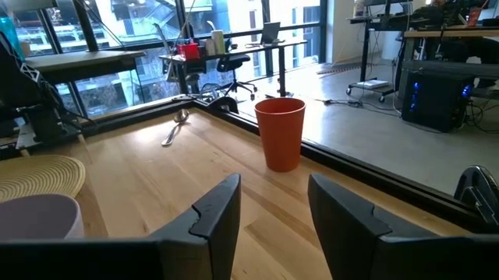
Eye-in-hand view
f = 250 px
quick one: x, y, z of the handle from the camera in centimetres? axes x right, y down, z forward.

(-19.1, 0.2, 56.1)

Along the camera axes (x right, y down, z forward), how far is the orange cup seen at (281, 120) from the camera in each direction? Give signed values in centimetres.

(3.9, -2.9, 36.1)

